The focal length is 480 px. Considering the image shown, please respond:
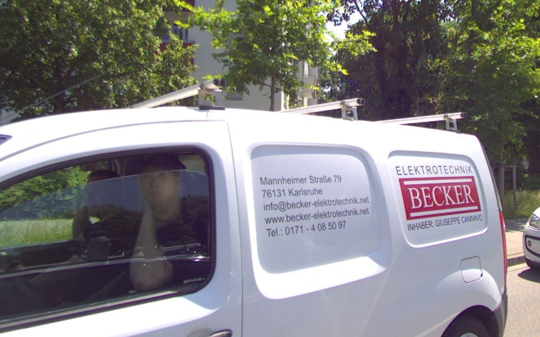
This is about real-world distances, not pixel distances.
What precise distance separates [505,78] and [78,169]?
13359mm

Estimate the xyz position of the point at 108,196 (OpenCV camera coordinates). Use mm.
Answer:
(-572, 98, 1786)

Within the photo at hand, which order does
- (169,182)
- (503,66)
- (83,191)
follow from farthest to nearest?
(503,66)
(169,182)
(83,191)

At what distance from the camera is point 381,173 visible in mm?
2522

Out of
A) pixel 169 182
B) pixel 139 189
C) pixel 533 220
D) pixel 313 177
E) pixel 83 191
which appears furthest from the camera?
pixel 533 220

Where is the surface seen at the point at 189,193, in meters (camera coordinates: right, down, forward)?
(-0.33, 0.10, 2.04)

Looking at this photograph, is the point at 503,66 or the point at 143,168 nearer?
the point at 143,168

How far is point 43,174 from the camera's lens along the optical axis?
1537mm

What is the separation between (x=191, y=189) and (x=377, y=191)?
0.97 m

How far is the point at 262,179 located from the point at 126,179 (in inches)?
22.6

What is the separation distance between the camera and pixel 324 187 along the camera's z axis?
2.31 m

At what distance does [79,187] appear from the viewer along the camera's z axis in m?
1.71

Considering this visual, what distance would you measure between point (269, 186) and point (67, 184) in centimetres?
79

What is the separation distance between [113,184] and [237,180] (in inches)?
19.9

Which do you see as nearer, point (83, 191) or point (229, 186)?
point (83, 191)

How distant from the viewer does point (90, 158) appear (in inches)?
67.7

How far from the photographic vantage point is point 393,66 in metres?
15.8

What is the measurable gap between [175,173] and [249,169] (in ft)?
1.04

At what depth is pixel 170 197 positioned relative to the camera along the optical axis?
2075 millimetres

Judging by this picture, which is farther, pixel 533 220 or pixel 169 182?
pixel 533 220

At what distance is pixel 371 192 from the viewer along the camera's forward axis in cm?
244

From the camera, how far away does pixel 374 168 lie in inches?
99.0

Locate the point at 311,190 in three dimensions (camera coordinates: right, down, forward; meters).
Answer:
(0.20, 0.10, 2.21)
